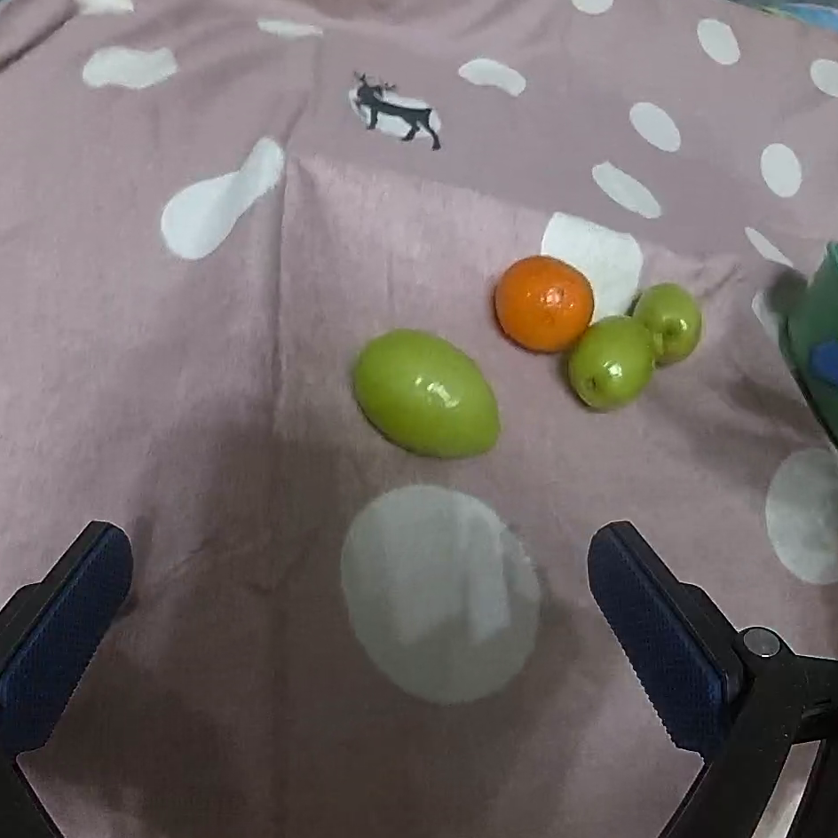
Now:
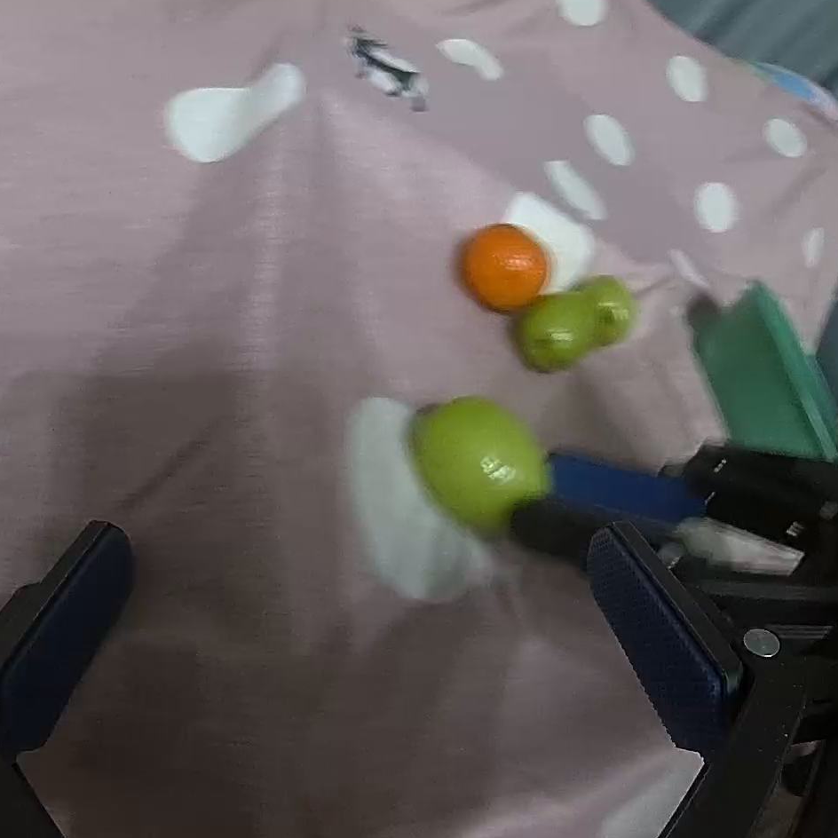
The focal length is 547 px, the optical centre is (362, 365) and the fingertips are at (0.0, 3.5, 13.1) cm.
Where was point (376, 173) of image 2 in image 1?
[382, 234]
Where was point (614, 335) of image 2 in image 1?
[682, 348]
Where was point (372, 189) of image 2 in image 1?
[379, 253]
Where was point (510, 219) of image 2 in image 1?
[541, 249]
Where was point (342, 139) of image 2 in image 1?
[338, 207]
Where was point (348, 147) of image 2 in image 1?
[346, 214]
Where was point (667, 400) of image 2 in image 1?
[754, 405]
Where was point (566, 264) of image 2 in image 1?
[616, 282]
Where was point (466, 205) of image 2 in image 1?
[490, 245]
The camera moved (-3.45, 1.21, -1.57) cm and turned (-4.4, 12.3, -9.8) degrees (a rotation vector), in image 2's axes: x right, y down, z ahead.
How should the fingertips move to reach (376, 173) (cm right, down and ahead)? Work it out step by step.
Same point in image 1: (382, 234)
Lens distortion: small
With the camera's turn undone = (382, 234) rotated by (4.4, -12.3, 9.8) degrees = (290, 182)
Parallax in x = 290 - 376 = -86 px
Pixels from centre = 290 - 362 = -72 px
Depth = (focal length * move right - pixels from centre * move ahead) / parallax = (547 * (-3.45) - (-72) * (-1.57)) / (-86) = (-1887.15 - 113.04) / (-86) = -2000.19 / (-86) = 23.3 cm
Right of the camera ~ 0.7 cm
Down from the camera ~ -8.5 cm
From the fingertips = (right, down, depth) - fingertips = (0.7, -8.5, 23.3) - (0.0, 3.5, 13.1) = (0.7, -12.0, 10.2) cm
Between the fingers? no
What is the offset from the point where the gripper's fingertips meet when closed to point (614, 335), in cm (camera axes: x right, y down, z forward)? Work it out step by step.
Same point in image 1: (682, 348)
Lens distortion: too large to triangulate
Depth by eye ~ 28.0 cm
Right of the camera ~ 14.0 cm
Down from the camera ~ -1.7 cm
From the fingertips = (right, down, depth) - fingertips = (14.0, -1.7, 28.0) - (0.0, 3.5, 13.1) = (14.0, -5.2, 14.9) cm
Between the fingers? no
